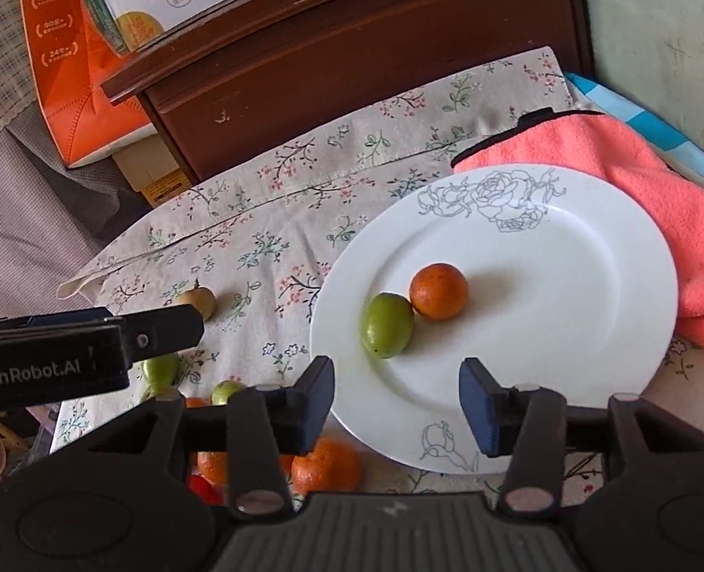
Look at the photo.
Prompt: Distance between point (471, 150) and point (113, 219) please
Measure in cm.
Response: 53.1 centimetres

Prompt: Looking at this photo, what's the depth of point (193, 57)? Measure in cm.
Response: 35.7 centimetres

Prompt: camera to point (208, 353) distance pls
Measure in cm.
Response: 30.9 centimetres

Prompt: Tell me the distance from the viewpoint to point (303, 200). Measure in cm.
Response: 40.1 centimetres

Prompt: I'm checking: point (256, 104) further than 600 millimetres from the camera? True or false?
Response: false

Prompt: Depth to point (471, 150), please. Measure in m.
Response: 0.311 metres

